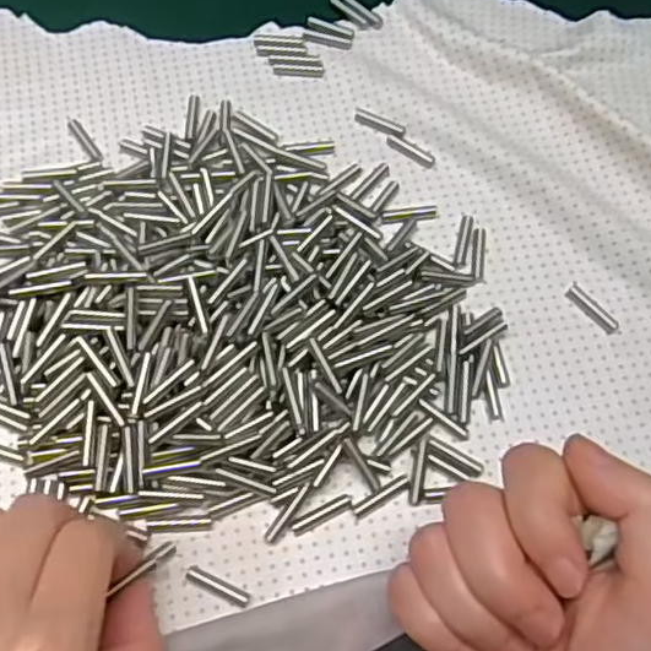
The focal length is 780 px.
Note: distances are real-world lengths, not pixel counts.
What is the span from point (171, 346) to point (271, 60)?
0.15 metres

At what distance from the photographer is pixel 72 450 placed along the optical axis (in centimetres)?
27.6

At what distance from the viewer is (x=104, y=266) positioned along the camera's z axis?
0.952 feet

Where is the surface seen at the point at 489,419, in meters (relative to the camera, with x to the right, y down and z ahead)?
(0.061, 0.035, 0.297)

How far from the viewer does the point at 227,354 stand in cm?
28.1

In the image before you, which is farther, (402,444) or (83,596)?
(402,444)

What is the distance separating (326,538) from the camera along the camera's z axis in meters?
0.28

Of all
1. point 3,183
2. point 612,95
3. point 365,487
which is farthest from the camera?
point 612,95

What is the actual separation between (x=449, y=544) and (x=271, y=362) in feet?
0.30

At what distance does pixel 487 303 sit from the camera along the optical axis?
1.029ft

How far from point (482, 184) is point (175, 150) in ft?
0.43

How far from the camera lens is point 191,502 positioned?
276 millimetres

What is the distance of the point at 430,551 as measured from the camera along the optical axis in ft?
0.77

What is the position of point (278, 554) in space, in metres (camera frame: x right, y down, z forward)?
(-0.017, 0.079, 0.277)

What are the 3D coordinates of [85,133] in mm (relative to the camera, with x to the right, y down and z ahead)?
(-105, -84, 330)

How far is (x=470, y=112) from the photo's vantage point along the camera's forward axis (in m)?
0.35

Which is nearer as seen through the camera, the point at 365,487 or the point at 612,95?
the point at 365,487

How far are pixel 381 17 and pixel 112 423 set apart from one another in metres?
0.22

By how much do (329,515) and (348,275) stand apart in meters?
0.09

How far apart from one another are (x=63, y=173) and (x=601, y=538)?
9.52 inches

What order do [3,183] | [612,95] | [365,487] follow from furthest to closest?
[612,95], [3,183], [365,487]

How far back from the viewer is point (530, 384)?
0.997ft

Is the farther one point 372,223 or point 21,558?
point 372,223
